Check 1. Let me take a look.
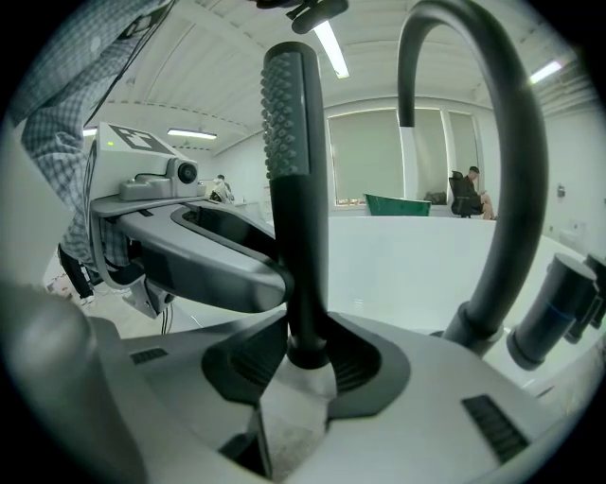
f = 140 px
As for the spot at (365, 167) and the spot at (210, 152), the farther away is the spot at (210, 152).
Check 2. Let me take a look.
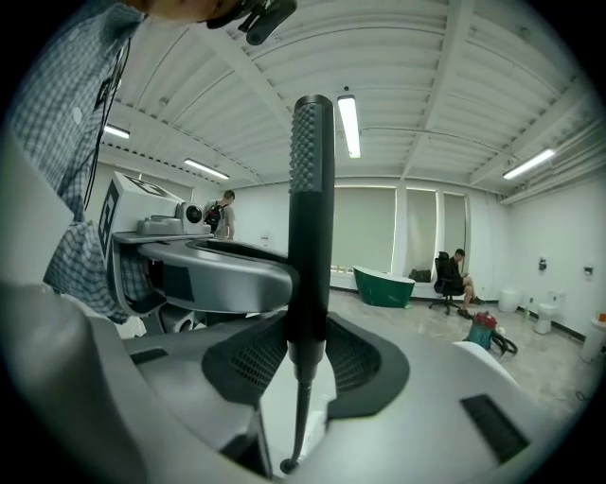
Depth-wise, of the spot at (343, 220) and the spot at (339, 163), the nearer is the spot at (339, 163).
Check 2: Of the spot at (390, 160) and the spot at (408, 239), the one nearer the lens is the spot at (390, 160).
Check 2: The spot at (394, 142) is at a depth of 1.89 meters.
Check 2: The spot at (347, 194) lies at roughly 3.42 meters from the camera.
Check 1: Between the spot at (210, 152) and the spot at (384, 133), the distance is 5.58 meters.
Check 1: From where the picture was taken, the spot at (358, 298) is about 0.67 meters away.
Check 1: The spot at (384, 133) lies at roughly 2.41 meters from the camera.
